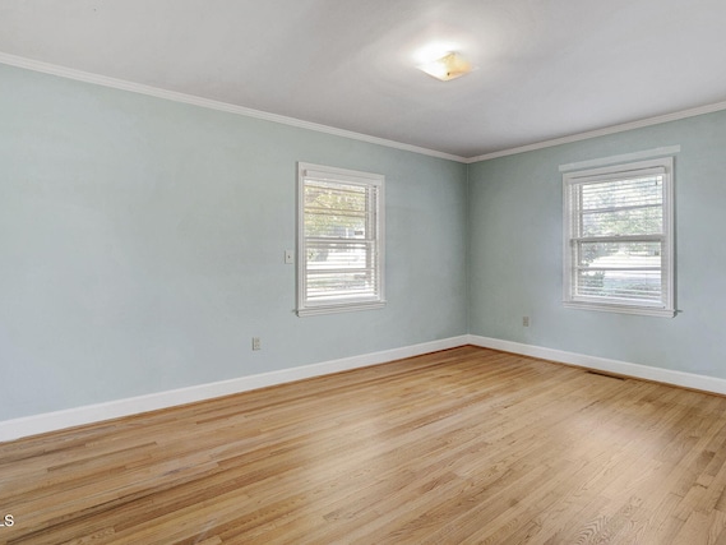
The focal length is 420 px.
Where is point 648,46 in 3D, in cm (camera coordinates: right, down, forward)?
(182, -144, 259)

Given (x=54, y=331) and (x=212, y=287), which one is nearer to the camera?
(x=54, y=331)

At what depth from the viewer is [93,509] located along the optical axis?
209 cm

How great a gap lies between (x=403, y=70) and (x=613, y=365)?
143 inches

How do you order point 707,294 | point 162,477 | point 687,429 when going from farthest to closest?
1. point 707,294
2. point 687,429
3. point 162,477

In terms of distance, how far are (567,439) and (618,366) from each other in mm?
2016

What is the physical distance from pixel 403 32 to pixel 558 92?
5.20ft

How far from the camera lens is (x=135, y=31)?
2.56 metres

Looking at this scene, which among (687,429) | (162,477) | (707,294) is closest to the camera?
(162,477)

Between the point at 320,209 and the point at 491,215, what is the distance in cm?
240

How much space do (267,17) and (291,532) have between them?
104 inches

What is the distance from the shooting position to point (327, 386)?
4022mm

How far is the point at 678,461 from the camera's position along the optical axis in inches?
95.2

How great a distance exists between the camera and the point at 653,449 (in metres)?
2.58

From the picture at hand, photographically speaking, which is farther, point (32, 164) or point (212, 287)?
point (212, 287)

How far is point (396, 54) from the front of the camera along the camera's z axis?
2.77 meters

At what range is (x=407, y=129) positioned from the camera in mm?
4441

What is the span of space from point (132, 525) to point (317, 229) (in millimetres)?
2952

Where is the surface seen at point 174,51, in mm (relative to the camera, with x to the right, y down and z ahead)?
(-1233, -1447, 2797)

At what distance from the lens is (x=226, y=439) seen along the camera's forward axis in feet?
9.40

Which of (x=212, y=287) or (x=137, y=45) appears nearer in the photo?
(x=137, y=45)

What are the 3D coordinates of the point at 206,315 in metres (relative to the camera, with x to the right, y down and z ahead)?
(-1.35, 0.38, 3.69)

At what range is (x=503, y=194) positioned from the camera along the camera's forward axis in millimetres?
5334
